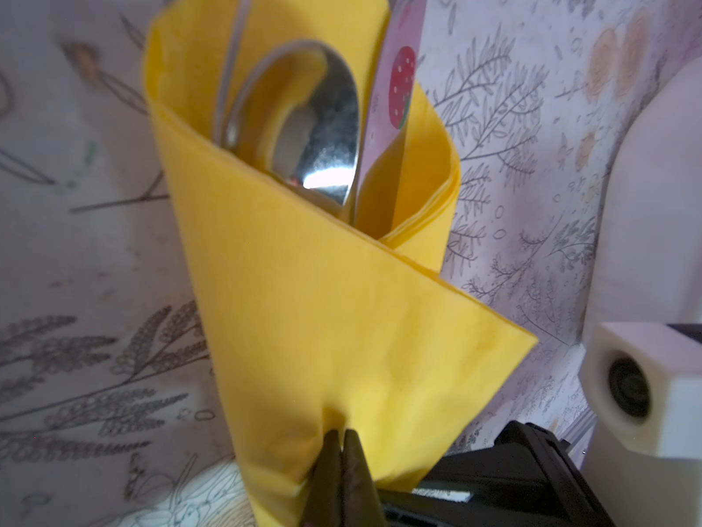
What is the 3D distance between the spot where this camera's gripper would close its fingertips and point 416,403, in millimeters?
29

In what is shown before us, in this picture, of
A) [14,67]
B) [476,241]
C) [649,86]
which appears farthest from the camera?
[649,86]

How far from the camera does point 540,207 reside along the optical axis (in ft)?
0.532

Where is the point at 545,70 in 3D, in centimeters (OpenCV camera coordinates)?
(8.1, -7.5, 12.8)

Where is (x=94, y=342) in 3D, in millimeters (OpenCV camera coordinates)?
(-53, 15, 58)

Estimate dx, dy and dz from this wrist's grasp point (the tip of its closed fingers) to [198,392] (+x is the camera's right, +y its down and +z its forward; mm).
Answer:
(-36, -24, -17)

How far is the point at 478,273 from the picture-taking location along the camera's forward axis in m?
0.143

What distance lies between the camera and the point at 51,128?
4.8 cm

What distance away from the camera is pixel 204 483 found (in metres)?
0.083

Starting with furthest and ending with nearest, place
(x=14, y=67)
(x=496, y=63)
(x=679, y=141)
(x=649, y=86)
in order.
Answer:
(x=649, y=86) > (x=679, y=141) > (x=496, y=63) > (x=14, y=67)

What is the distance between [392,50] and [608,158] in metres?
0.201

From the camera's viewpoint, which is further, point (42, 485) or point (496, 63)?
point (496, 63)

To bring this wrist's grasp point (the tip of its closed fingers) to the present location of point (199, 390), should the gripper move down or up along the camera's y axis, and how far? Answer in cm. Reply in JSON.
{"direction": "up", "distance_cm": 2.4}

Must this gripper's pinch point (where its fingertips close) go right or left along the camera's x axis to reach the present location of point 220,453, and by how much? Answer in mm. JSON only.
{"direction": "left", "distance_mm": 35}

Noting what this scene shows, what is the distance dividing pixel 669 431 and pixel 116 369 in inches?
5.67

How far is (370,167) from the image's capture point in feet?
0.266

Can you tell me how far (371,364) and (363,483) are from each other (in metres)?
0.028

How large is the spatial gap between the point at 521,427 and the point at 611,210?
0.514ft

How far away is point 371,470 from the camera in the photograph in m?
0.108

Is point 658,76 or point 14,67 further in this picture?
point 658,76

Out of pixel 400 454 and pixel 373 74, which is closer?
pixel 373 74

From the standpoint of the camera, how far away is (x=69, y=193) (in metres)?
0.051

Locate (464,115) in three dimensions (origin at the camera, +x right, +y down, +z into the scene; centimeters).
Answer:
(4.0, -4.8, 10.7)

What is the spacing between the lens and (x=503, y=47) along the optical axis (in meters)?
0.109

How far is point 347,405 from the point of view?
0.293 ft

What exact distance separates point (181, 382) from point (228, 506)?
5.0 centimetres

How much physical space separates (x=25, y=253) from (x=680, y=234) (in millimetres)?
286
